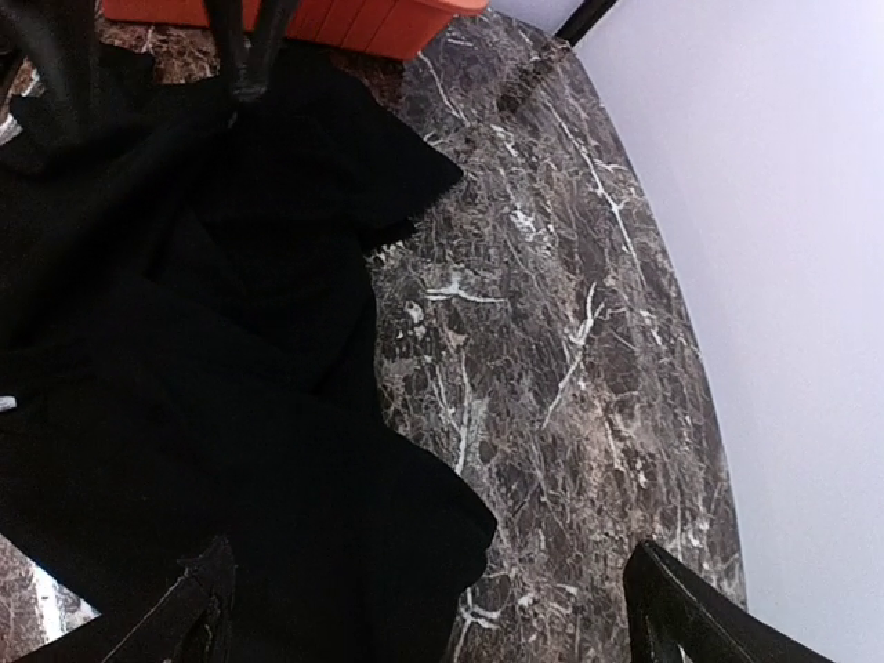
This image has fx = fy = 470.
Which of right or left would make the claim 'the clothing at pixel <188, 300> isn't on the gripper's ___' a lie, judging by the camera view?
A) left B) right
A
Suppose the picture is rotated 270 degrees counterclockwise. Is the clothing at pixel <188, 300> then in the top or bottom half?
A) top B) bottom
A
